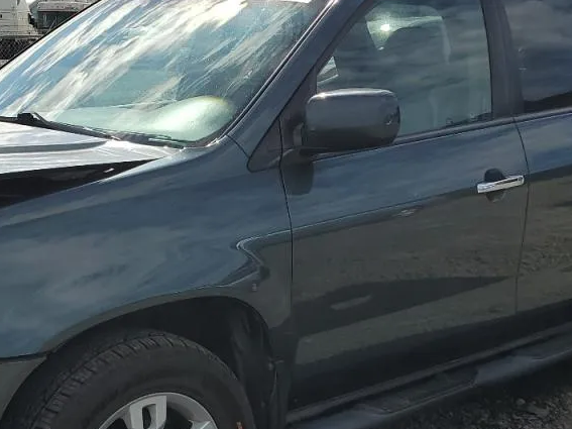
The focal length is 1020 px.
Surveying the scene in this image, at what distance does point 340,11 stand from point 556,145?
1.08 meters

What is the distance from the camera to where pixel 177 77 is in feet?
10.9

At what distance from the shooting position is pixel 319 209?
308 cm

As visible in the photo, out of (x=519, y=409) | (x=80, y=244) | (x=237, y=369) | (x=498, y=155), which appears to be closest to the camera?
(x=80, y=244)

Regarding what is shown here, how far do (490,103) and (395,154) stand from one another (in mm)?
588

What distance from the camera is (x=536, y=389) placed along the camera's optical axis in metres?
4.65

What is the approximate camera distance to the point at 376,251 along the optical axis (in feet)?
10.6

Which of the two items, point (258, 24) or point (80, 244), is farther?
point (258, 24)

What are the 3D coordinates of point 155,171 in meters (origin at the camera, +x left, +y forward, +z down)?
(0.35, 2.78, -0.12)

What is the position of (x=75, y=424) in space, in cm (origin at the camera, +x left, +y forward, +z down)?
(52, 250, 52)

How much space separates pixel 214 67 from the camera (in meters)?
3.28

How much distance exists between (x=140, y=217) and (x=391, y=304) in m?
1.01

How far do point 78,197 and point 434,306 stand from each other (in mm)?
1401

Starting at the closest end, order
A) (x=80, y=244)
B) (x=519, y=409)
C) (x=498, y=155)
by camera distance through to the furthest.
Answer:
(x=80, y=244) < (x=498, y=155) < (x=519, y=409)

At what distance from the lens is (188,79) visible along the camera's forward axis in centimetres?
329

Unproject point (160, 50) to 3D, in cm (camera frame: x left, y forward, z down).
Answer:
(43, 349, -55)

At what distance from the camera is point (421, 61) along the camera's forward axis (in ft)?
11.8

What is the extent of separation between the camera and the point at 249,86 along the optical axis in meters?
3.12

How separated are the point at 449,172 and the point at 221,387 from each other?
1164 millimetres

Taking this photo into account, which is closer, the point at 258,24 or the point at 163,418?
the point at 163,418

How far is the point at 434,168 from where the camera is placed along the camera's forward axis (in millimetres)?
3440

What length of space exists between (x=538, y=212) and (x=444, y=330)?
2.00 ft

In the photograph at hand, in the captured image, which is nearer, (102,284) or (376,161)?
(102,284)
